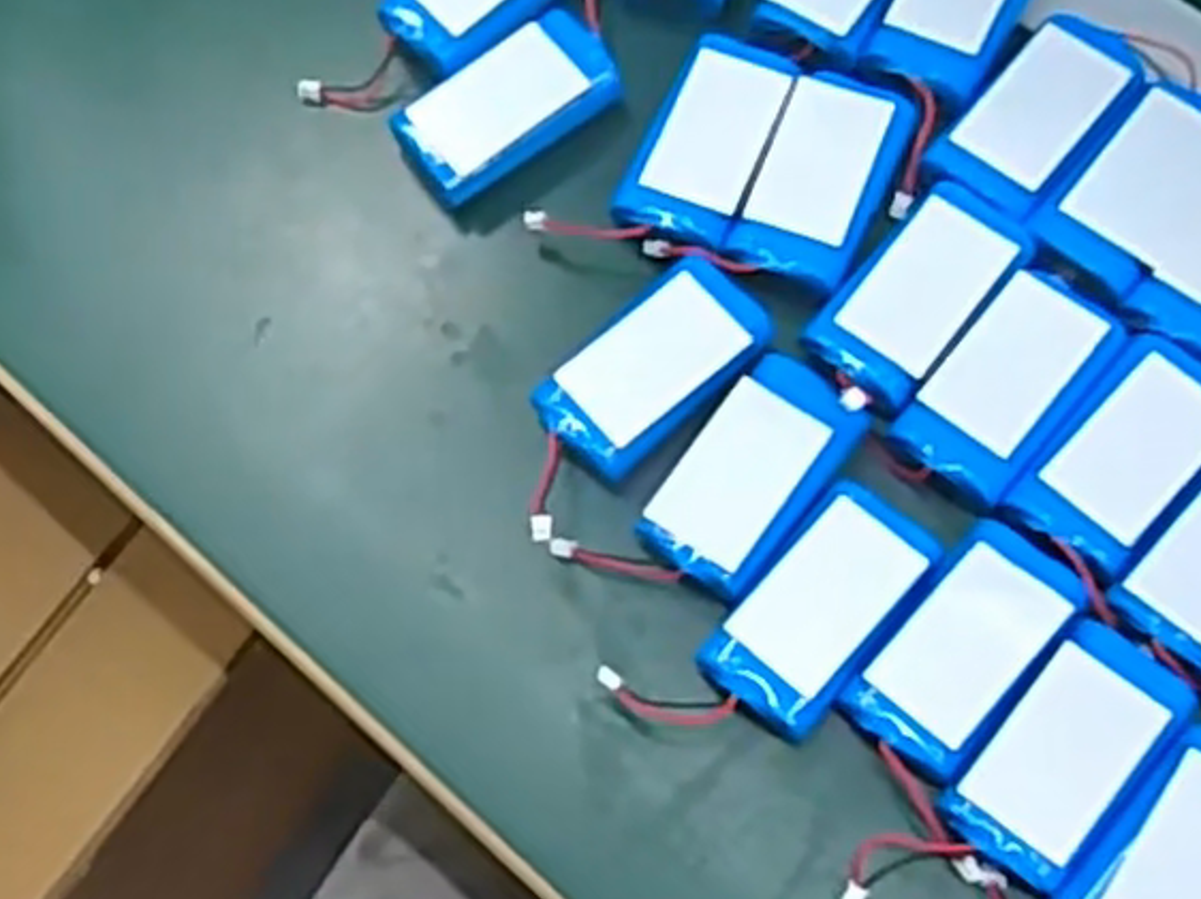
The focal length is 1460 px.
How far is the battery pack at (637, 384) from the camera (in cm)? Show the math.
Edge pixels: (565, 452), (740, 290)
Real size ≈ 7.0 cm
Apparent size = sqrt((740 - 565)^2 + (452 - 290)^2) = 238 px
Distance from the camera = focal length * real size / apparent size = 1460 * 7.0 / 238 = 42.9 cm
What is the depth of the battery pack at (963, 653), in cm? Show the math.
Edge pixels: (1038, 550), (890, 747)
Real size ≈ 6.7 cm
Apparent size = sqrt((1038 - 890)^2 + (747 - 550)^2) = 246 px
Distance from the camera = focal length * real size / apparent size = 1460 * 6.7 / 246 = 39.8 cm
